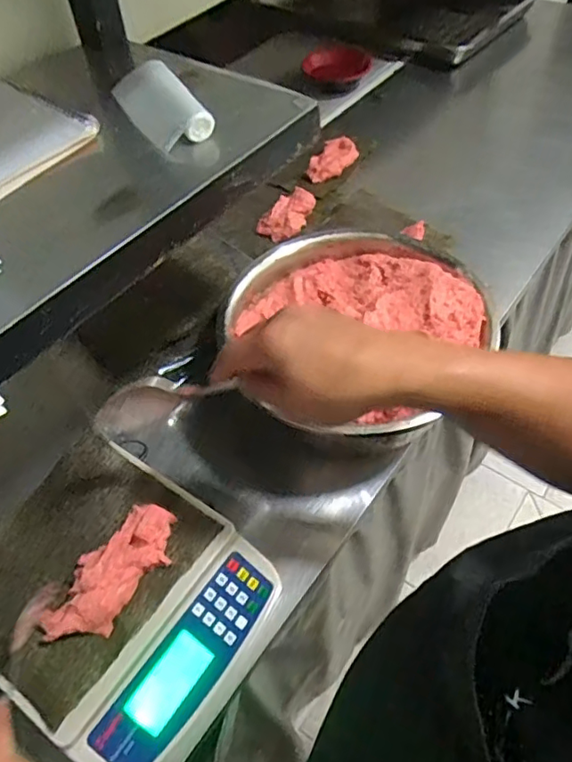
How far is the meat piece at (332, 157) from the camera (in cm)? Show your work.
Endpoints: (310, 181), (352, 140)
Physical size: about 10.1 cm
Size in pixels = sqrt((352 - 310)^2 + (181 - 140)^2) = 59 px
Focal length: about 560 px
Distance = focal length * physical size / size in pixels = 560 * 10.1 / 59 = 95.9 cm
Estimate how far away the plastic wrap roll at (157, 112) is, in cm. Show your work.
Endpoints: (133, 69), (199, 143)
Physical size: about 9.1 cm
Size in pixels = sqrt((199 - 133)^2 + (143 - 69)^2) = 99 px
Distance = focal length * physical size / size in pixels = 560 * 9.1 / 99 = 51.5 cm
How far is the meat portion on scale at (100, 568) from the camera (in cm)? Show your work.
Endpoints: (161, 507), (47, 642)
Physical size: about 15.4 cm
Size in pixels = sqrt((161 - 47)^2 + (642 - 507)^2) = 177 px
Distance = focal length * physical size / size in pixels = 560 * 15.4 / 177 = 48.7 cm
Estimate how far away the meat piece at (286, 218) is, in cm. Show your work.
Endpoints: (309, 192), (267, 238)
Physical size: about 9.8 cm
Size in pixels = sqrt((309 - 267)^2 + (238 - 192)^2) = 62 px
Distance = focal length * physical size / size in pixels = 560 * 9.8 / 62 = 88.5 cm
